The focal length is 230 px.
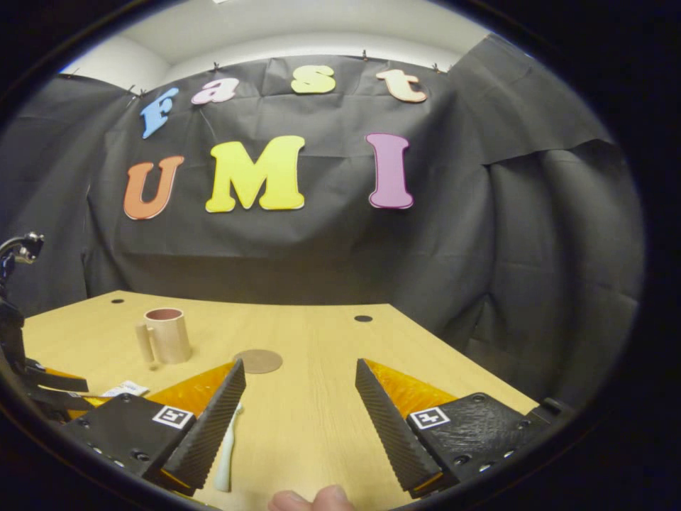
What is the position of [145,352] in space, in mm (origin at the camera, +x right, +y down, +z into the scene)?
(-312, 183, 237)

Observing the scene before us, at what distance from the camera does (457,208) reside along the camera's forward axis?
74.6cm

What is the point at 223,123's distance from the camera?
0.713 meters

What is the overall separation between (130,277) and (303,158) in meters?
0.932

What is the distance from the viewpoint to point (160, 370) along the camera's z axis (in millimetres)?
248

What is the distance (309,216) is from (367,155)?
12.64 inches

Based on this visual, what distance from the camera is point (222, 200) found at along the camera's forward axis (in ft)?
2.333

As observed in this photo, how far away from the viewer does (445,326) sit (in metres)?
0.784

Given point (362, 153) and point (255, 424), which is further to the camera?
point (362, 153)

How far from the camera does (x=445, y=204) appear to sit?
0.743m

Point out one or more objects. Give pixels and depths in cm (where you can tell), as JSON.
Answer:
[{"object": "cup", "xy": [167, 335], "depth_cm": 27.9}, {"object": "coaster", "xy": [258, 360], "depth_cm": 35.5}, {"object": "desktop", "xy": [316, 426], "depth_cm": 20.2}, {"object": "toothbrush", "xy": [225, 454]}, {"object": "toothpaste", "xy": [126, 389]}]

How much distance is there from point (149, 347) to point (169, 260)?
58.1 cm

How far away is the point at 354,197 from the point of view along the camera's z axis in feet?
2.354

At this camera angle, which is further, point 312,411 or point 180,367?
point 180,367

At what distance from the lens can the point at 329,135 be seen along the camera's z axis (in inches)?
29.05

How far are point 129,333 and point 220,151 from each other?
0.779 m

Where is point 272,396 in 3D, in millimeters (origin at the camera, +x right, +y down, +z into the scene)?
(-88, 228, 255)
